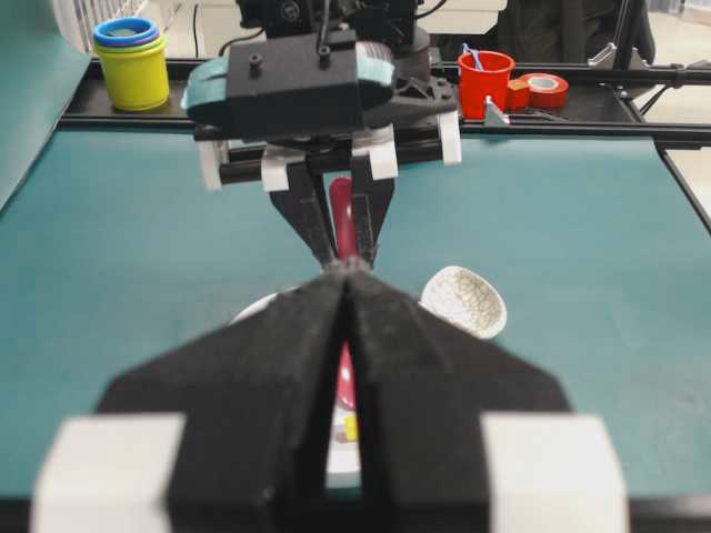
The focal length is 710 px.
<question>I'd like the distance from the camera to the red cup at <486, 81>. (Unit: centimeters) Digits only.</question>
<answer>78.1</answer>
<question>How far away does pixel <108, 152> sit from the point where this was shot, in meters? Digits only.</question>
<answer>0.719</answer>
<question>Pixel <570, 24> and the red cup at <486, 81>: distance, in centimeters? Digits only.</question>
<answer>79.0</answer>
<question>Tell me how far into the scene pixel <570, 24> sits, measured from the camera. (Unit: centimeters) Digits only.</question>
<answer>144.9</answer>
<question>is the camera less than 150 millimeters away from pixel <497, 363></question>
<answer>yes</answer>
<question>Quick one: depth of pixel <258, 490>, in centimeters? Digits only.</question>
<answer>5.4</answer>
